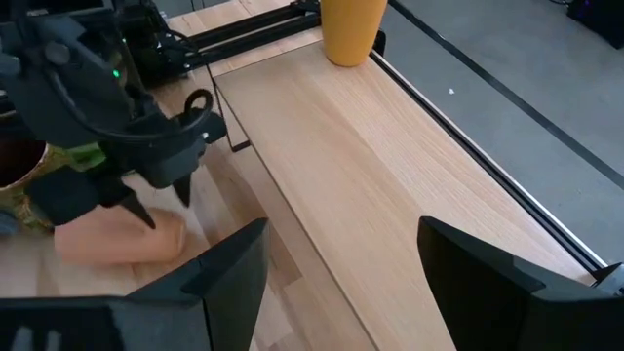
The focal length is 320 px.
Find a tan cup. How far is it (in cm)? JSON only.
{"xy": [349, 16], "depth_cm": 36.8}
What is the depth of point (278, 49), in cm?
68.2
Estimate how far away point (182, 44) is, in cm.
60.3
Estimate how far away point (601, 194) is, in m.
1.483
